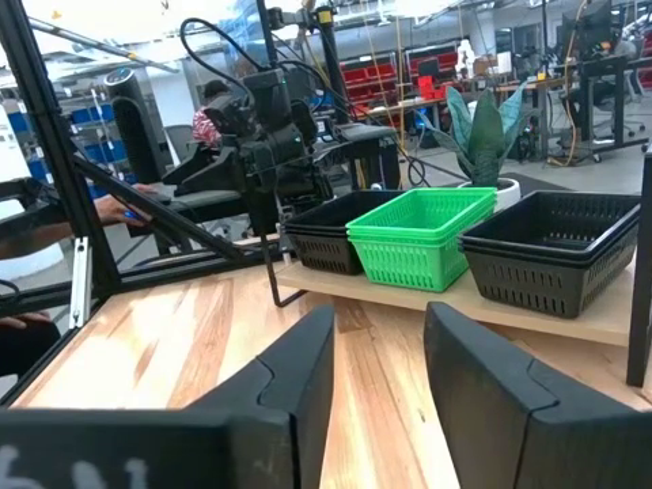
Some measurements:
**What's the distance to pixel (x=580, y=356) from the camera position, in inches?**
Roughly 15.2 in.

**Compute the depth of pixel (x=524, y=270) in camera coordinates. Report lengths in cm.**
Roughly 38.1 cm.

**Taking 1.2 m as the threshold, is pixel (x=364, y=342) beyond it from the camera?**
No.

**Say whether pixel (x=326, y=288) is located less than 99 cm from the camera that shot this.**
Yes.

